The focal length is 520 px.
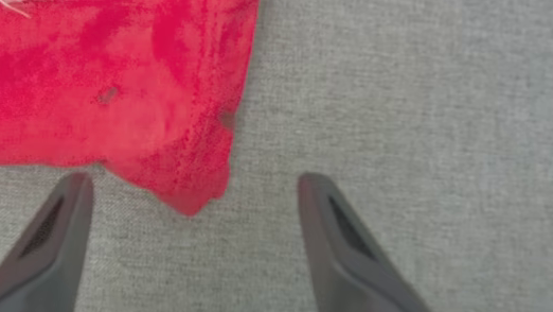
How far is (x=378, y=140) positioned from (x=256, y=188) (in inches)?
1.76

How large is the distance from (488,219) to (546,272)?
27 mm

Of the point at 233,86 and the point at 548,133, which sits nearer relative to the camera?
the point at 233,86

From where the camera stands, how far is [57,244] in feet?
0.27

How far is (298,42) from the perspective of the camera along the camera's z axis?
0.18 m

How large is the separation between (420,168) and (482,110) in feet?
0.10

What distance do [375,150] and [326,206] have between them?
0.288ft

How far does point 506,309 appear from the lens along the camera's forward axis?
0.19 metres

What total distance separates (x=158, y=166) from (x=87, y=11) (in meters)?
0.06

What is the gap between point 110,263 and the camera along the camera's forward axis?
16.3cm

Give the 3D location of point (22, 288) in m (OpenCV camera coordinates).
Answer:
(-0.038, 0.020, 0.072)

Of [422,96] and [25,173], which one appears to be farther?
[422,96]

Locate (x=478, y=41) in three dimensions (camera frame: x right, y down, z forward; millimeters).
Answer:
(69, -40, 196)

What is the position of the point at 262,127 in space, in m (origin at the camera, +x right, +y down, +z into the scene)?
(-0.006, -0.010, 0.176)

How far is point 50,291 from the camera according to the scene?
0.251 feet

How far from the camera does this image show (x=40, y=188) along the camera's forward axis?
0.16m

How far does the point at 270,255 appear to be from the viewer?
0.17 m

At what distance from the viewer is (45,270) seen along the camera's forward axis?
0.08 meters

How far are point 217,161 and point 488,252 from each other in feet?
0.32

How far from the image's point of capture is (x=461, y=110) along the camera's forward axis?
19.1 centimetres

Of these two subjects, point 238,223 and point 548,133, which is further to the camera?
point 548,133
